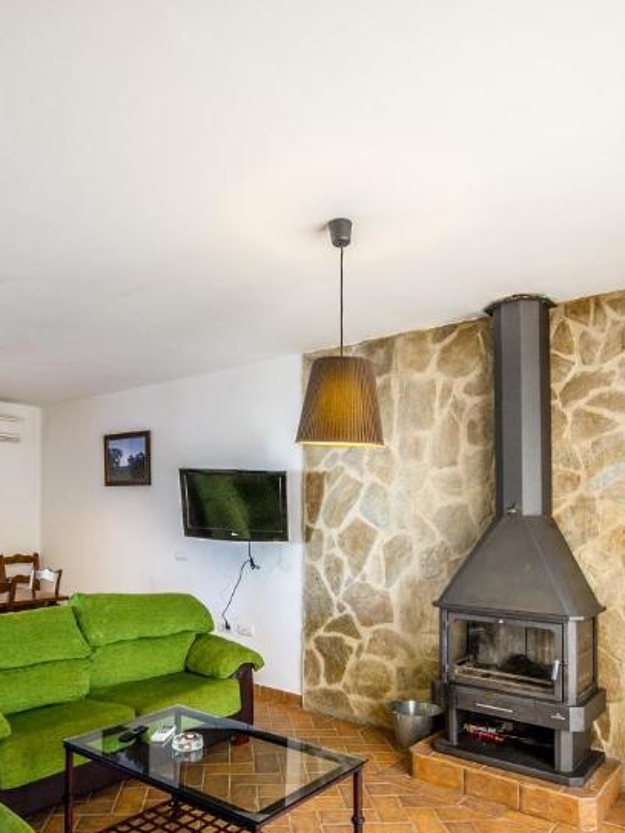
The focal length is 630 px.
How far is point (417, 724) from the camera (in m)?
3.459
